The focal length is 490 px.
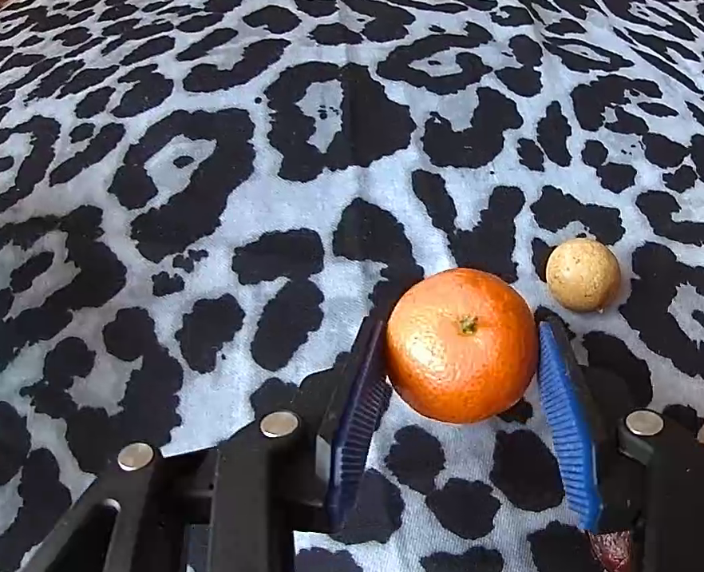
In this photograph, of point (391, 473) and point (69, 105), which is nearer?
point (391, 473)

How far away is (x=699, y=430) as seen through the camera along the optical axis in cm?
13.7

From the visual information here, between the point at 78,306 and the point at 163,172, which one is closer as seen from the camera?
the point at 78,306

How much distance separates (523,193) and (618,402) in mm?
129

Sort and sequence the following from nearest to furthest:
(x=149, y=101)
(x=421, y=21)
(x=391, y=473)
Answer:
(x=391, y=473), (x=149, y=101), (x=421, y=21)

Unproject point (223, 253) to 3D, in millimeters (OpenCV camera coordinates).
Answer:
(-49, -11, 183)

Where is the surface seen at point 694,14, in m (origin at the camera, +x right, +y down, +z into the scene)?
(0.274, -0.218, 0.283)

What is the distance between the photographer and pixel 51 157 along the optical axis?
0.209m

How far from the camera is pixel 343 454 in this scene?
8.1 centimetres

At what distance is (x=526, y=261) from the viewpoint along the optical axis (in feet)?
0.583

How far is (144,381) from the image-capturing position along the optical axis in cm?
15.7

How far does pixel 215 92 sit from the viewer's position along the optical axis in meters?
0.224

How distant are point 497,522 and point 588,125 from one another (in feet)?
0.613

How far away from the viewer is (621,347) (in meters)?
0.157

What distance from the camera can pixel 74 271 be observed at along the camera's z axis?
0.179 m

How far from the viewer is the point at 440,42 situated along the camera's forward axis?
0.244 meters

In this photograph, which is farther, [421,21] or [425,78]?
[421,21]

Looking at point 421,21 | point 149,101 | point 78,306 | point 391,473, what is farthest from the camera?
point 421,21

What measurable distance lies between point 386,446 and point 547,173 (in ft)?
0.442

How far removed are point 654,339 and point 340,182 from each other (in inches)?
5.46

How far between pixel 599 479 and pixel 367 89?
0.658ft

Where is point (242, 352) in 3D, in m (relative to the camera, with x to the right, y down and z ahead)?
(-0.037, 0.023, 0.163)

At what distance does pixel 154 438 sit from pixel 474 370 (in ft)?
0.347
